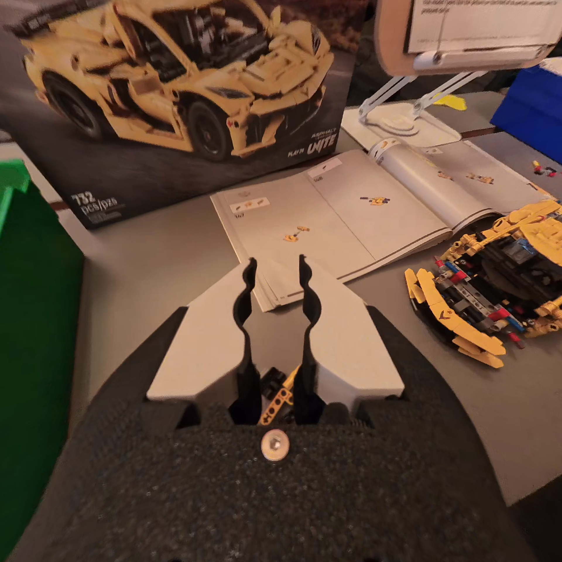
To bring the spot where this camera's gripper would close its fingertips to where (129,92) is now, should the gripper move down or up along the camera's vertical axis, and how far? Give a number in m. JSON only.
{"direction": "up", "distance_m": 0.155}

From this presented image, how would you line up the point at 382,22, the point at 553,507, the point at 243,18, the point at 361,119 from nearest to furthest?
the point at 553,507 < the point at 243,18 < the point at 382,22 < the point at 361,119

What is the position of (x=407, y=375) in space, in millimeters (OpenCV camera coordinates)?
(37, 27, 68)

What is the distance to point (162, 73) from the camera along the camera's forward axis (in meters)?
0.215

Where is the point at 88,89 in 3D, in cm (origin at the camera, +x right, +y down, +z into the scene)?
(-16.1, -16.0, 19.7)

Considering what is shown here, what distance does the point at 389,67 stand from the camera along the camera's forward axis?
29.9 centimetres

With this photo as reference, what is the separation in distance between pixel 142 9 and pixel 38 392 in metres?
0.290

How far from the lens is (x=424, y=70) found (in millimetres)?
315

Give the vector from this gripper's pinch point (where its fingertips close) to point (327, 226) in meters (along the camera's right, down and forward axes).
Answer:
(0.061, -0.058, 0.157)

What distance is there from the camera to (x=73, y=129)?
0.209 metres

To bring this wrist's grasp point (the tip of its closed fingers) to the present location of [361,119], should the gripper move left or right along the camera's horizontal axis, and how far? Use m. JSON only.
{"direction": "right", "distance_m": 0.160}

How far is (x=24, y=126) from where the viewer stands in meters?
0.192

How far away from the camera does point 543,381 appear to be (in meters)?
0.224

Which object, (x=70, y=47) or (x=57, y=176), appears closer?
(x=70, y=47)

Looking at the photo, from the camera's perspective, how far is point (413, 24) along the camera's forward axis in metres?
0.278

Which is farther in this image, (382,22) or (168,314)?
(382,22)

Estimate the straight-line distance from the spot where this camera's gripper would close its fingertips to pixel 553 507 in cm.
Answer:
25.5

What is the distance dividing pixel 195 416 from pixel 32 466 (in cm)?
15.9

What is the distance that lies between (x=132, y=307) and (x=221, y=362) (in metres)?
0.208

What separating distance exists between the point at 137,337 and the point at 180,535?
0.707ft

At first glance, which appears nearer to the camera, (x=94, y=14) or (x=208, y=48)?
(x=94, y=14)

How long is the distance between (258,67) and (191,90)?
7.8 centimetres

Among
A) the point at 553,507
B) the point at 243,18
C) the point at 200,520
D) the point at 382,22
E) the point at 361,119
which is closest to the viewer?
the point at 200,520

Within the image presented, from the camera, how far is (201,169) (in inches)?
11.76

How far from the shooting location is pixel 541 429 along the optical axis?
0.661ft

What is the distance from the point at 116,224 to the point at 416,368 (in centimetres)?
34.0

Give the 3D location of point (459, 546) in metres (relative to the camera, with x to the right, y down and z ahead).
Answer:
(0.029, 0.043, 0.038)
